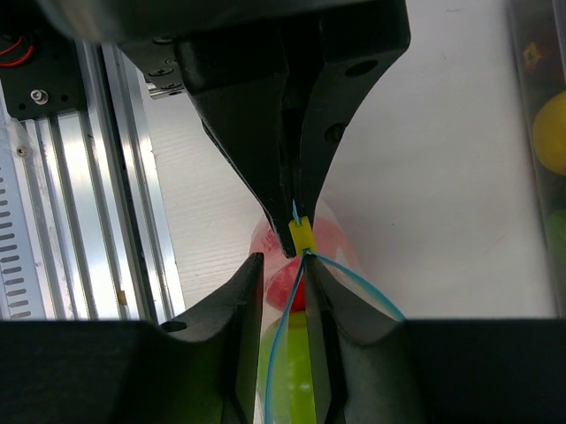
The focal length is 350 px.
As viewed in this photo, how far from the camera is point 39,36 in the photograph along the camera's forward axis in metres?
0.319

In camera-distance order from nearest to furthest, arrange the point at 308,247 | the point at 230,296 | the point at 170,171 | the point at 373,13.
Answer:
the point at 373,13 → the point at 230,296 → the point at 308,247 → the point at 170,171

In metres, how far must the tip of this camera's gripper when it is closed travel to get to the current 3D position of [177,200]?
0.212

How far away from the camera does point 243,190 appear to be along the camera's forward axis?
13.11 inches

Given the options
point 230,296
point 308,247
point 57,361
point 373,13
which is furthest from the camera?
point 308,247

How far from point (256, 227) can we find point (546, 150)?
0.896 feet

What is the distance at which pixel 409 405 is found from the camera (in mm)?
40

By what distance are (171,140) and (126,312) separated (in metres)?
0.172

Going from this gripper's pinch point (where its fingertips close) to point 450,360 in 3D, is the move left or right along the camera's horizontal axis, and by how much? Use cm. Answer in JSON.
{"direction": "right", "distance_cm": 1.7}

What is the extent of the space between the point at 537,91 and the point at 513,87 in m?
0.035

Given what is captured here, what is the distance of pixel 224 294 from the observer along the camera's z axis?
9.7cm

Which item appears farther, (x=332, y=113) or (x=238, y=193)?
(x=238, y=193)

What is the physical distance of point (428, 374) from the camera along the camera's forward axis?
3.5cm

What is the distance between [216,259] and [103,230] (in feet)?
0.368

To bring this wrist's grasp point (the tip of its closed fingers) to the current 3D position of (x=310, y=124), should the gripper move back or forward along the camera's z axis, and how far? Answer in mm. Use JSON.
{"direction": "back", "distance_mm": 46}

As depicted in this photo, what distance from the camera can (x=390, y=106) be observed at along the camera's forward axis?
0.335 m

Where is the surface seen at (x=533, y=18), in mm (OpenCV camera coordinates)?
(212, -170, 294)

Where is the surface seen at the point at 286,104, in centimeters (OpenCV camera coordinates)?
(0.0, -3.3, 10.2)

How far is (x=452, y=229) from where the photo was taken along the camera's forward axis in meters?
0.337

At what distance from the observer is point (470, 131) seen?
33.7 centimetres

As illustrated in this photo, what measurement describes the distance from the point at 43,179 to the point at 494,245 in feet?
1.450

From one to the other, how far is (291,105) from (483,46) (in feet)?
1.093

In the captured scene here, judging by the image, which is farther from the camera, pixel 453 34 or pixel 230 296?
pixel 453 34

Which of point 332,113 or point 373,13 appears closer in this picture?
point 373,13

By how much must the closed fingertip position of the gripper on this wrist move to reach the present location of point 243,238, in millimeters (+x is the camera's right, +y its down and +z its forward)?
(-39, 2, 184)

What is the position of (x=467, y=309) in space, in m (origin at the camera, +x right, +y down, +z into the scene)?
(0.178, 0.092, 0.338)

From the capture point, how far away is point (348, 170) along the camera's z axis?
33.5 centimetres
